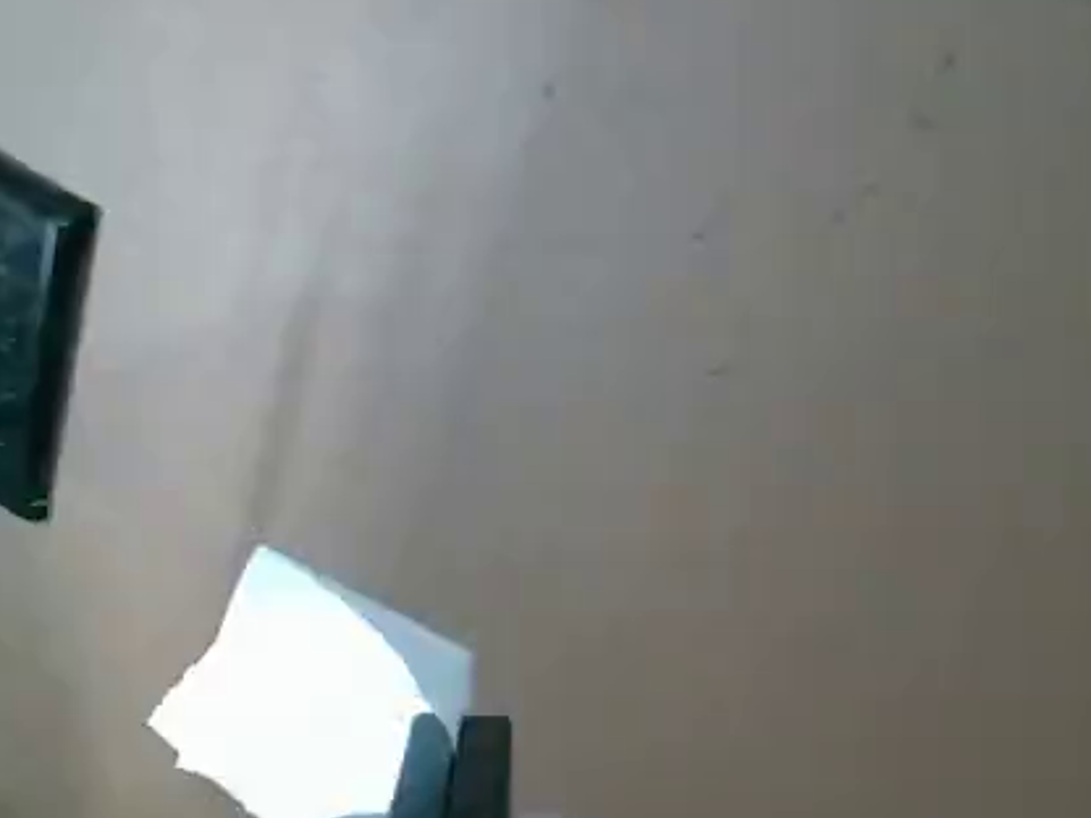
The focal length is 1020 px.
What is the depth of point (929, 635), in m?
0.394
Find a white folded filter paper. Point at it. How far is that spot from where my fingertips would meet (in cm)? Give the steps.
Where the fingertips would meet: pixel (467, 761), depth ≈ 15.6 cm
White folded filter paper: pixel (310, 693), depth ≈ 17.5 cm
Forward = object depth - fingertip depth = 17.5 - 15.6 = 1.9 cm
Right of the fingertips ≈ -2.8 cm
Down from the fingertips ≈ -0.5 cm
Total distance = √(forward² + right² + down²) = √(1.9² + (-2.8)² + (-0.5)²) = 3.4 cm
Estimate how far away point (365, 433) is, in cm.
49.3
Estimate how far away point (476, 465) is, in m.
0.469
